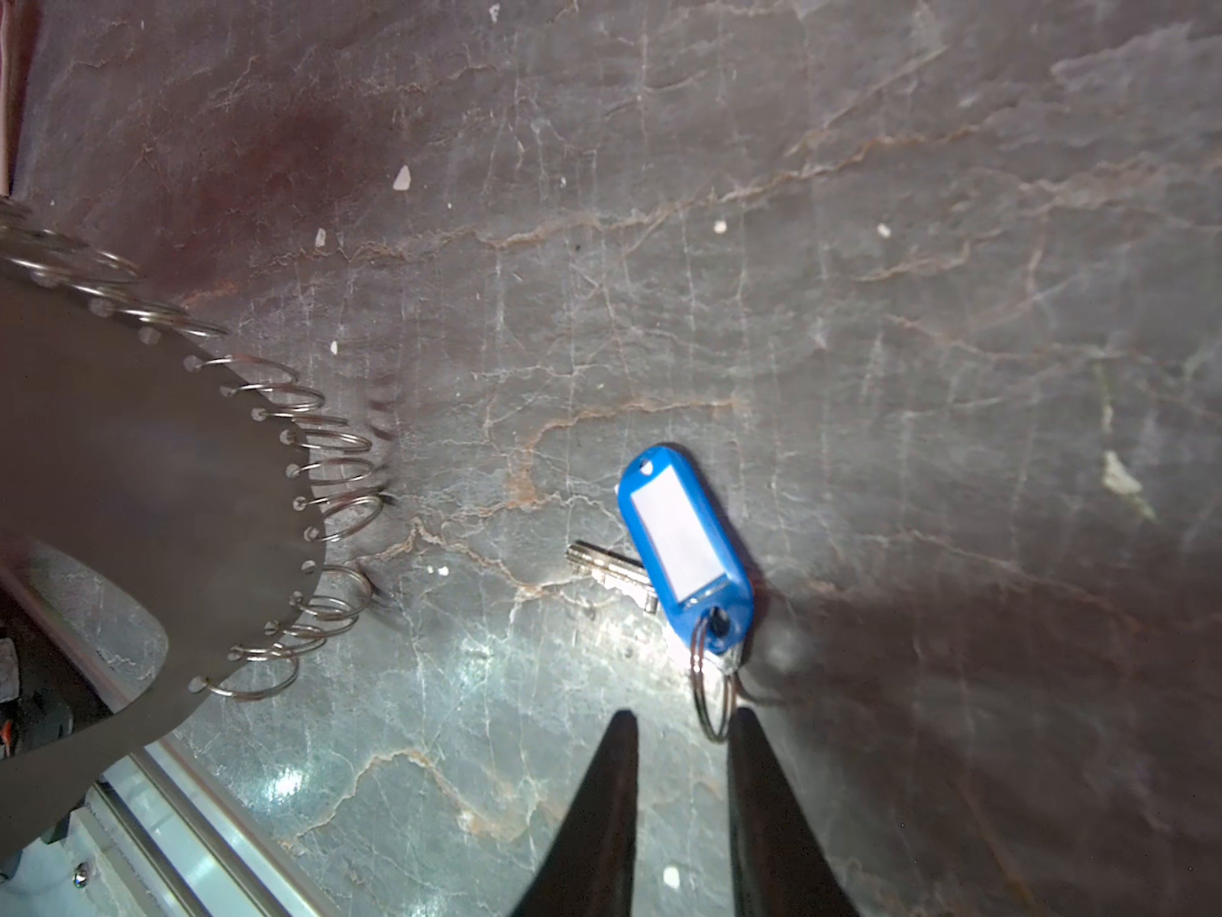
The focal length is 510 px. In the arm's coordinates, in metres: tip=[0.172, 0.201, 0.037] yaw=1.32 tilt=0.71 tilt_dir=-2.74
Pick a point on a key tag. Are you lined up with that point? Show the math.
Key tag: pixel (677, 529)
Where the gripper would land if lowered vertically: (732, 694)
Gap right in the image ≈ -0.012 m
Gap up in the image ≈ 0.034 m
Image right, in the arm's axes = (cos(yaw), sin(yaw)) = (cos(1.32), sin(1.32)) = (0.248, 0.969)
Image up, in the arm's axes = (-sin(yaw), cos(yaw)) = (-0.969, 0.248)
Move = gap right × image right + gap up × image up = -0.012 × (0.248, 0.969) + 0.034 × (-0.969, 0.248) = (-0.036, -0.003) m
New position = tip + move = (0.172, 0.201) + (-0.036, -0.003) = (0.136, 0.198) m
Distance to move = √((-0.036)² + (-0.003)²) = 0.036 m
Lined up (within 0.02 m)? 0.036 ≥ 0.02, so no
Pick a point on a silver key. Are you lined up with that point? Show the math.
Silver key: pixel (615, 571)
Where the gripper would land if lowered vertically: (732, 694)
Gap right in the image ≈ -0.032 m
Gap up in the image ≈ 0.024 m
Image right, in the arm's axes = (cos(yaw), sin(yaw)) = (cos(1.32), sin(1.32)) = (0.248, 0.969)
Image up, in the arm's axes = (-sin(yaw), cos(yaw)) = (-0.969, 0.248)
Move = gap right × image right + gap up × image up = -0.032 × (0.248, 0.969) + 0.024 × (-0.969, 0.248) = (-0.031, -0.025) m
New position = tip + move = (0.172, 0.201) + (-0.031, -0.025) = (0.141, 0.176) m
Distance to move = √((-0.031)² + (-0.025)²) = 0.040 m
Lined up (within 0.02 m)? 0.040 ≥ 0.02, so no
